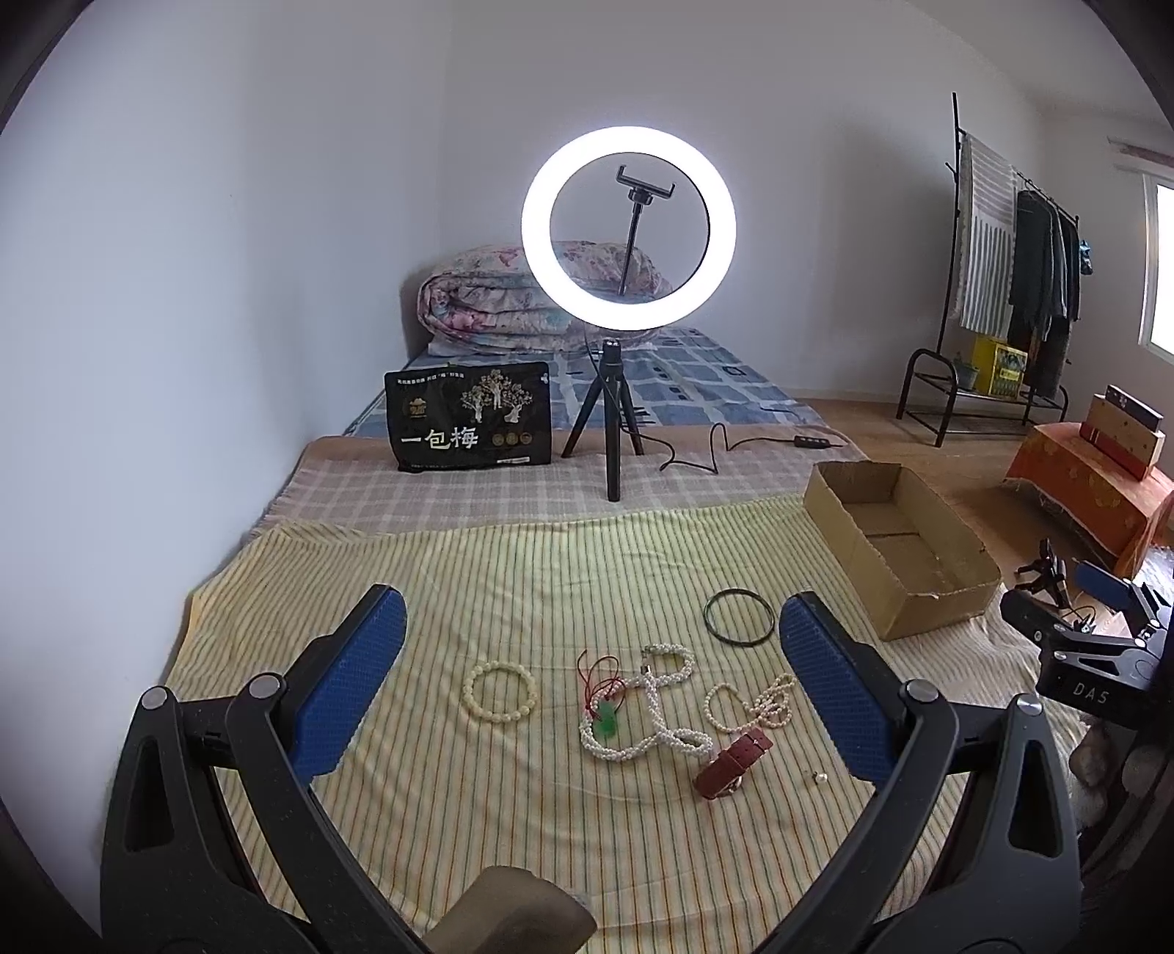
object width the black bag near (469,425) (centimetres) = 14.8
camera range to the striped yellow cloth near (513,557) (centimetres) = 46.8
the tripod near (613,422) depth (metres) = 0.589
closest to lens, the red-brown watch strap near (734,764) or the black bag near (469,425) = red-brown watch strap
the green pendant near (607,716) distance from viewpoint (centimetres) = 30.2
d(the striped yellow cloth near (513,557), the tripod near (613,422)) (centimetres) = 22.5
